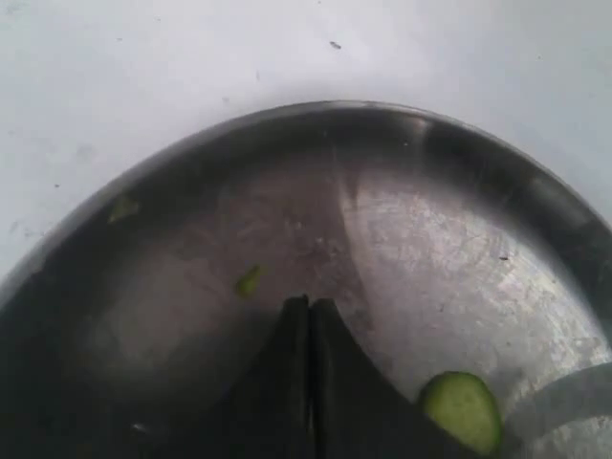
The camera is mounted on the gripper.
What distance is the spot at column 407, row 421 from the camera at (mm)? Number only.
67
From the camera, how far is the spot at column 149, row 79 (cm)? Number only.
14.2
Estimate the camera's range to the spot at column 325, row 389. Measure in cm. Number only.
7.7
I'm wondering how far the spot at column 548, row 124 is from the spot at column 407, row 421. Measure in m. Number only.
0.200
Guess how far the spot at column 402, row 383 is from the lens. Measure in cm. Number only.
14.5
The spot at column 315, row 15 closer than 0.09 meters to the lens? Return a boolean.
False
